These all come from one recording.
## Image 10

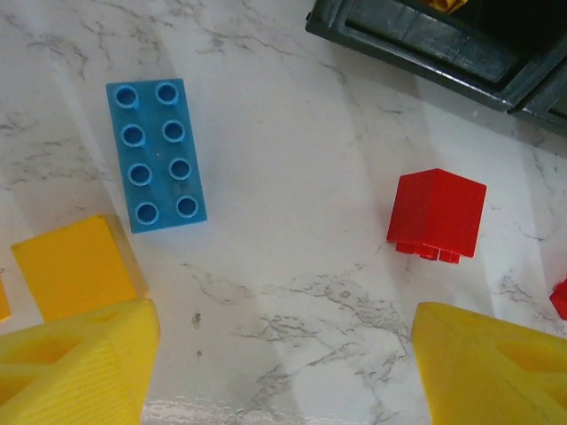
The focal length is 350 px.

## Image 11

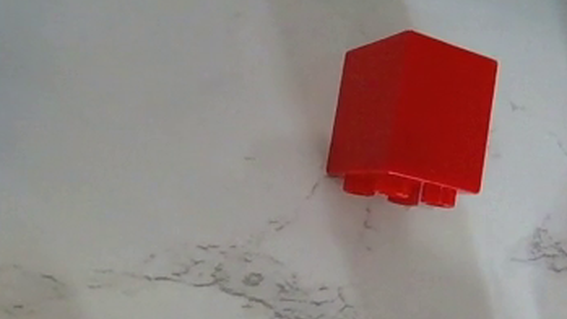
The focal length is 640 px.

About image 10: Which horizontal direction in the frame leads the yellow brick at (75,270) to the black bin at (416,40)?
Right
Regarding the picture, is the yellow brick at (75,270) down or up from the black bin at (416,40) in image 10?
Down
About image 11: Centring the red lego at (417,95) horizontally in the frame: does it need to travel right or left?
Left
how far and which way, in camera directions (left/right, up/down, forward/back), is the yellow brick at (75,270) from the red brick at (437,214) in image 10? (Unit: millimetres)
Left by 152 mm, down by 20 mm and back by 43 mm
